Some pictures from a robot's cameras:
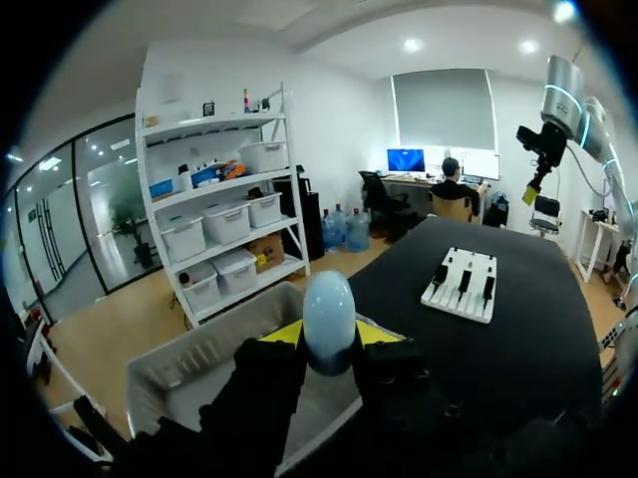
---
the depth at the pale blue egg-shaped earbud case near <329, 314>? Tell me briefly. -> The camera is 9 cm from the pale blue egg-shaped earbud case near <329, 314>.
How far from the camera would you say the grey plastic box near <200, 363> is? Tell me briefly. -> Its depth is about 26 cm.
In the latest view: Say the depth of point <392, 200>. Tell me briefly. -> It's roughly 247 cm from the lens.
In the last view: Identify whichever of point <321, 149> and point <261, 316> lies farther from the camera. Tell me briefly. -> It's point <321, 149>.
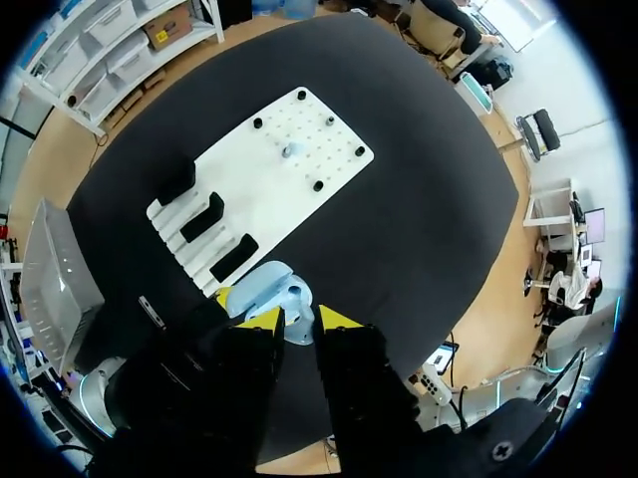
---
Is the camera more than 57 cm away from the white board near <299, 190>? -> No.
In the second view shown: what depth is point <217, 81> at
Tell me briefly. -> 26 cm or so.
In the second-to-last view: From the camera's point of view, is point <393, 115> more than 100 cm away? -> Yes.
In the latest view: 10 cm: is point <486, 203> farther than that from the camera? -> Yes.
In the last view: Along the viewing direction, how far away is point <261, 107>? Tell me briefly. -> 26 cm from the camera.
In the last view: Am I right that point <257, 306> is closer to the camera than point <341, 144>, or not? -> Yes.
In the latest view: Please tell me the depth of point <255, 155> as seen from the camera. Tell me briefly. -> It's 25 cm away.
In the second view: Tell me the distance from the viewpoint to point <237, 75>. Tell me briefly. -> Looks like 26 cm.
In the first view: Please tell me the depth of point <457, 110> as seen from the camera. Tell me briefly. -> Point <457, 110> sits about 212 cm away.
